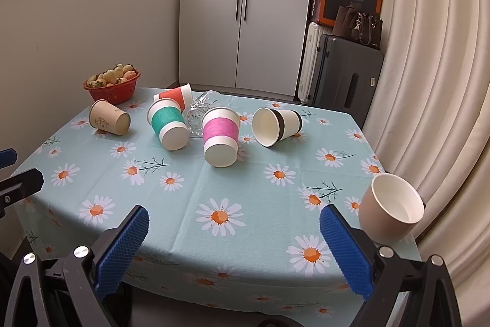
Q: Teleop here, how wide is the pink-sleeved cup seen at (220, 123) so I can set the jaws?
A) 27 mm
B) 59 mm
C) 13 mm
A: B) 59 mm
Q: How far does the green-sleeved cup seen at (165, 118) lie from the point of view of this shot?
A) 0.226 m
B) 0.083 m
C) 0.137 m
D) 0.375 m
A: D) 0.375 m
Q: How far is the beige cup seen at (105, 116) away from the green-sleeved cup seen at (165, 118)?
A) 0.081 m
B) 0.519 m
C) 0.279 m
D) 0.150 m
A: D) 0.150 m
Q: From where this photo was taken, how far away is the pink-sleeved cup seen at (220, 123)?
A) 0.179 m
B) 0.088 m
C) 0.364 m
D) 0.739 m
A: C) 0.364 m
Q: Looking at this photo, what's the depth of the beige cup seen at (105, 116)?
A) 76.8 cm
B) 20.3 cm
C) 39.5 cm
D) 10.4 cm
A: C) 39.5 cm
